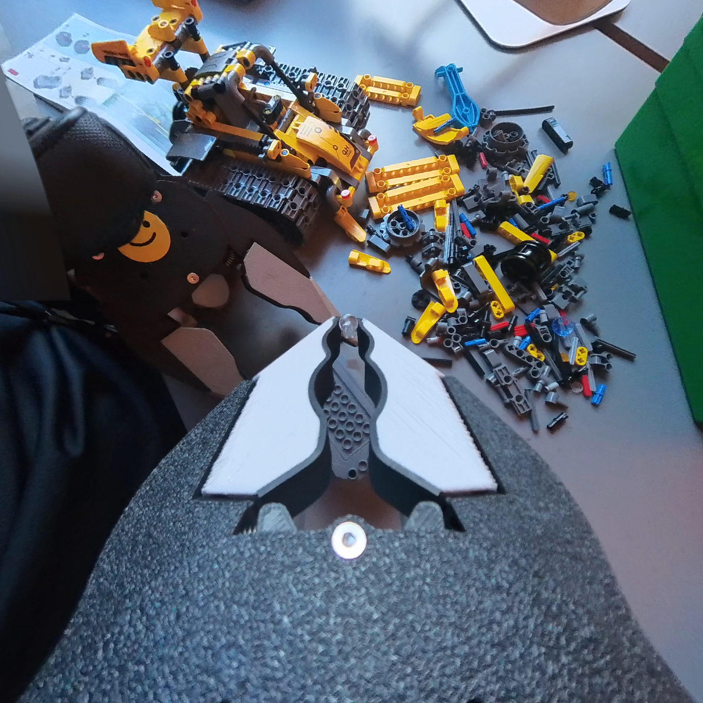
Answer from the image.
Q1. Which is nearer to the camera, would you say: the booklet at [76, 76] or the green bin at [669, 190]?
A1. green bin

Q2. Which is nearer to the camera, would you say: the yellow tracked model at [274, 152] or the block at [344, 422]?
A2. block

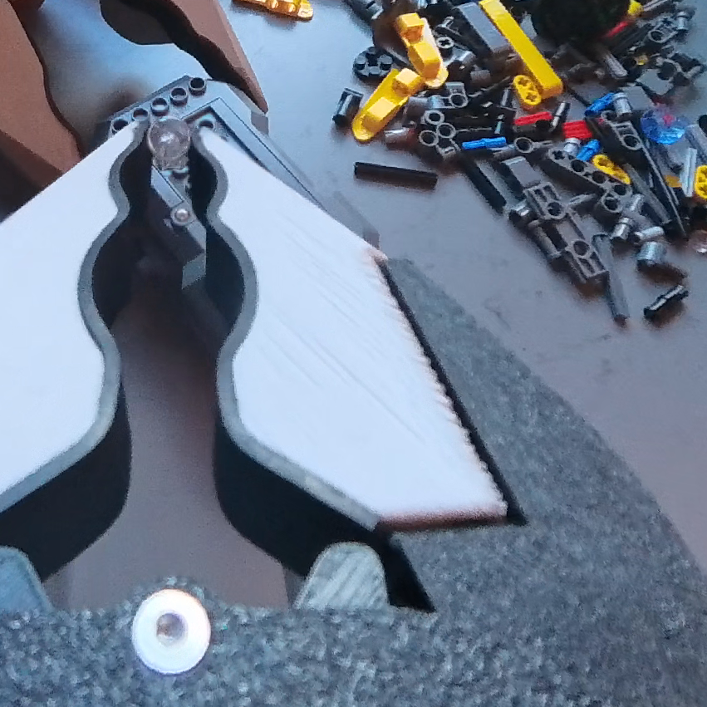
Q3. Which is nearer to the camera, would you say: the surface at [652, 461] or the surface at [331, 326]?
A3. surface at [331, 326]

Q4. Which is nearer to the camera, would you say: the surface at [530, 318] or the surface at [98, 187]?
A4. surface at [98, 187]

